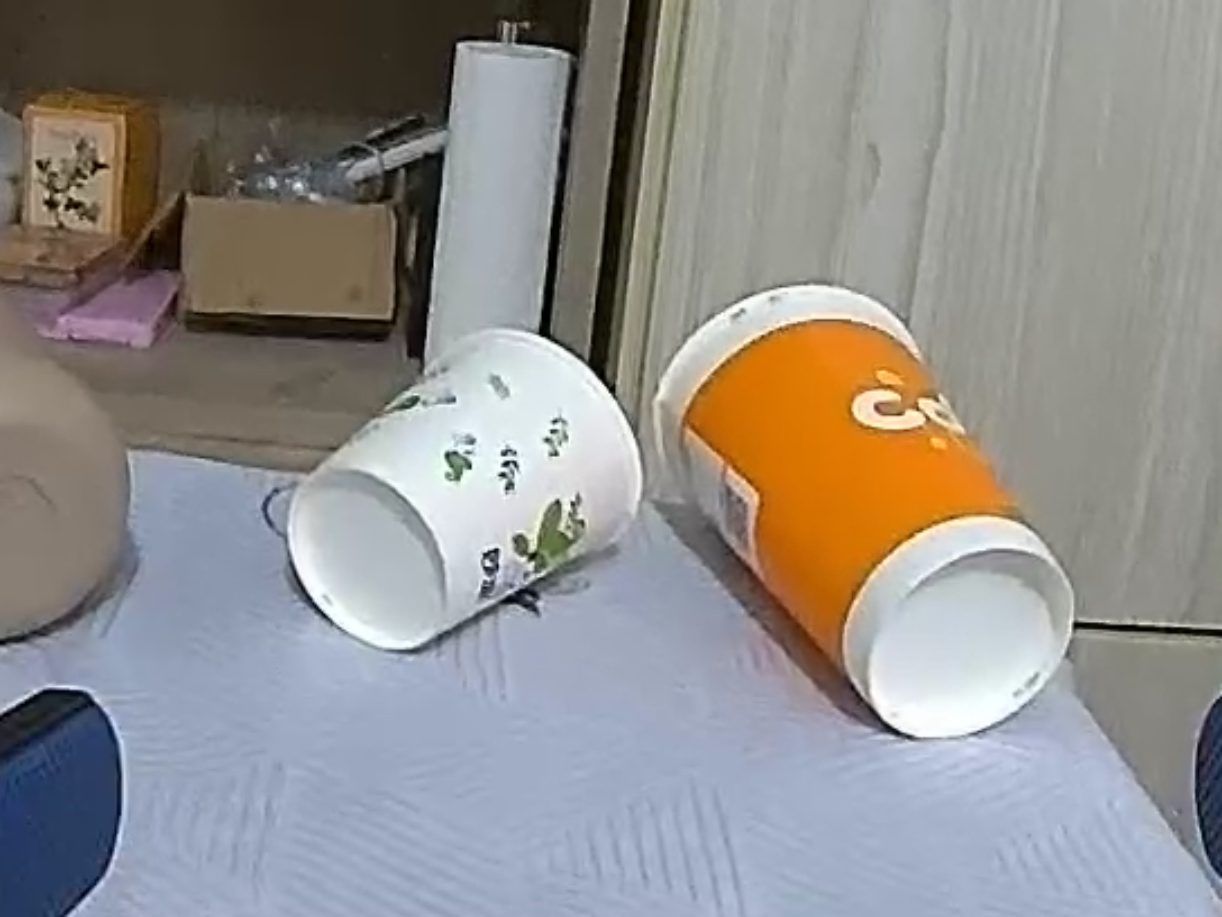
To swap the orange paper cup @ (x=847, y=509) and the white floral paper cup @ (x=459, y=482), which way should someone at the camera slide the white floral paper cup @ (x=459, y=482), left or right?
Right

To get the orange paper cup @ (x=847, y=509) out of the picture by the longest sideways route, do I slide it left or right?
Left

